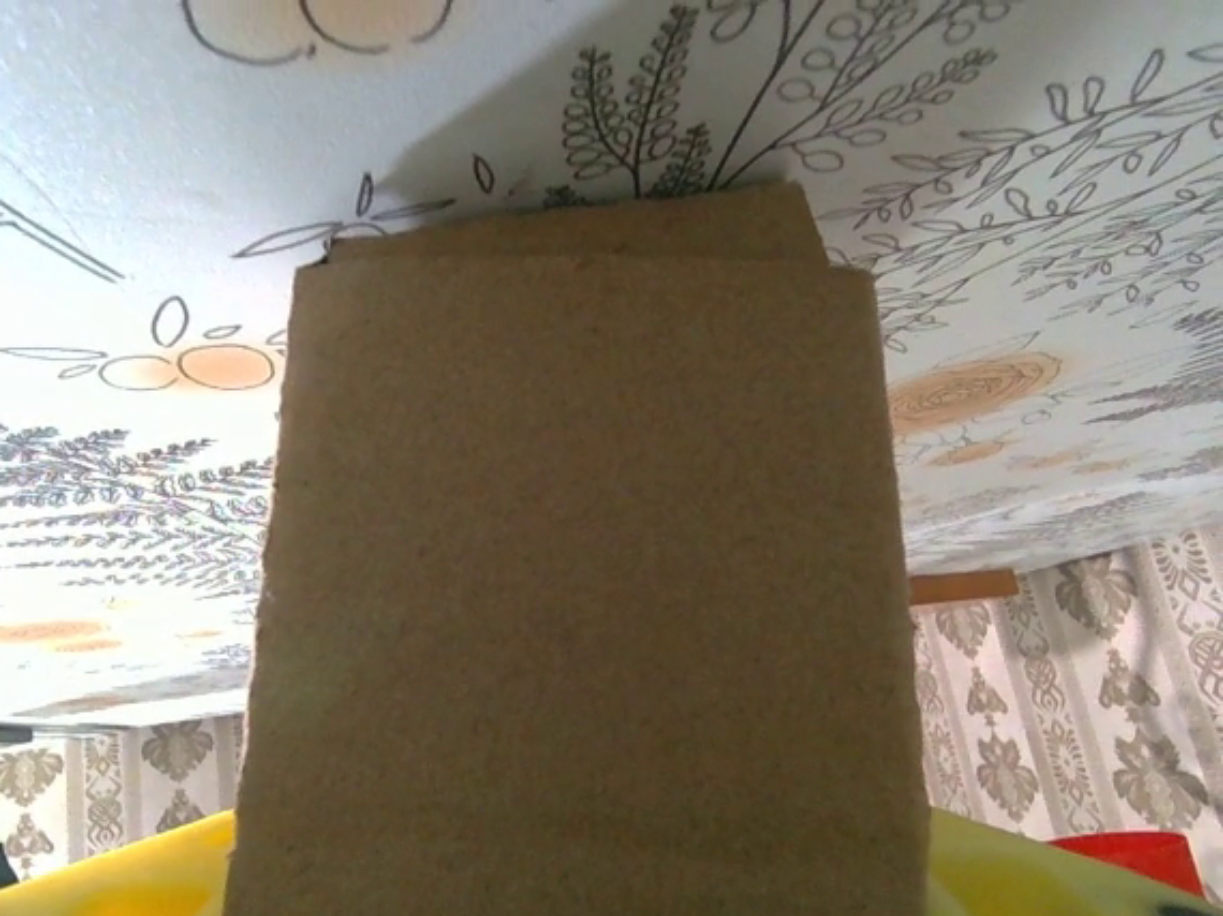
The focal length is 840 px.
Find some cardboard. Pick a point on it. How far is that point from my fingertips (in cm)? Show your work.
Where the fingertips would meet: pixel (559, 822), depth ≈ 9.4 cm
Cardboard: pixel (586, 760), depth ≈ 5.9 cm
Forward = object depth - fingertip depth = 5.9 - 9.4 = -3.5 cm
Right of the fingertips ≈ 0.1 cm
Down from the fingertips ≈ -1.7 cm
Straight-line distance = √(forward² + right² + down²) = √((-3.5)² + 0.1² + (-1.7)²) = 3.9 cm
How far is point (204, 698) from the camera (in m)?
0.605
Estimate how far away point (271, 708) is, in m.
0.061
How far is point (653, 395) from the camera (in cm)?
6.4
